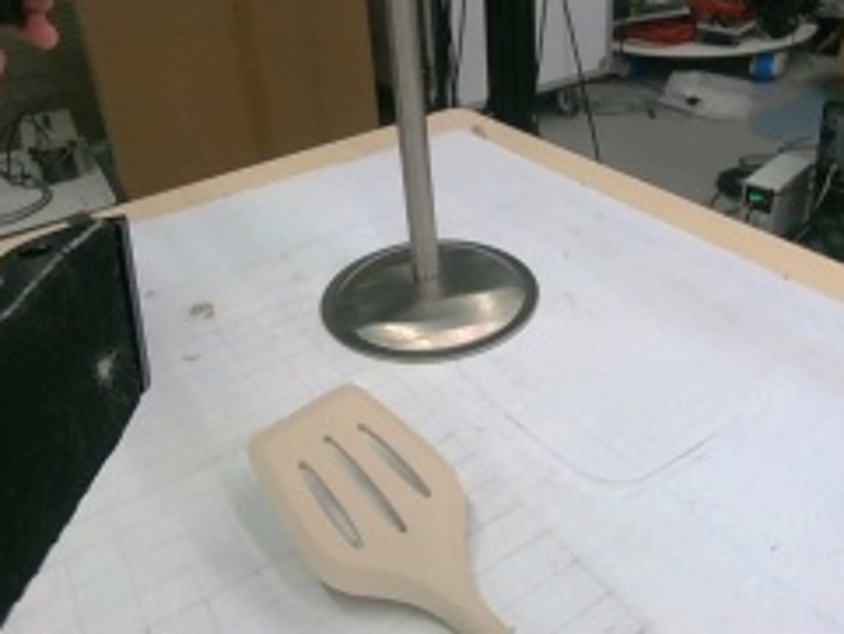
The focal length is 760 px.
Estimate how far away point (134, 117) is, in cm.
196.7
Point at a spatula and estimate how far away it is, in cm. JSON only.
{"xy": [362, 485], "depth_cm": 34.7}
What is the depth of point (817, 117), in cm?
251.0
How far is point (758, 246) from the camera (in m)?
0.55
